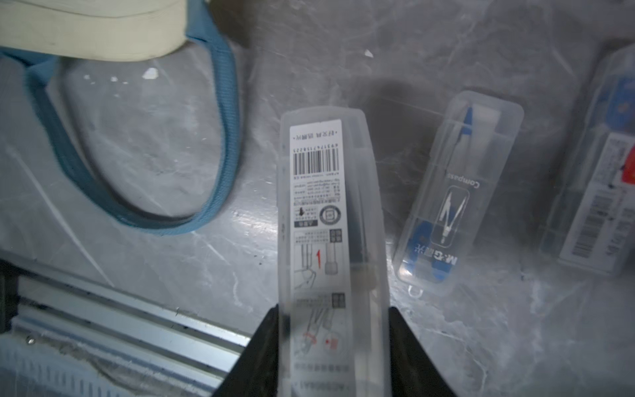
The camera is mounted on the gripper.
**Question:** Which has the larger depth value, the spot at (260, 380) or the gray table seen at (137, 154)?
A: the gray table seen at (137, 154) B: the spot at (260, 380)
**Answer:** A

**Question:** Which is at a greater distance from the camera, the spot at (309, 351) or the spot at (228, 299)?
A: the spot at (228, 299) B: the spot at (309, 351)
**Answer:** A

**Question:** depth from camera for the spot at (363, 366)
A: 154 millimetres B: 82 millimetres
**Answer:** B

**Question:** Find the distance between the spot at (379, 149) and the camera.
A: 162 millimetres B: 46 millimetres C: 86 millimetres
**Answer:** A

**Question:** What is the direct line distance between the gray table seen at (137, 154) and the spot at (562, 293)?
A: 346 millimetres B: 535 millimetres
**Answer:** A

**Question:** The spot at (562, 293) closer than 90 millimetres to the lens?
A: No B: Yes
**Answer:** A

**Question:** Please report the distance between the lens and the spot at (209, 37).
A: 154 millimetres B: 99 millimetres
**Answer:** A

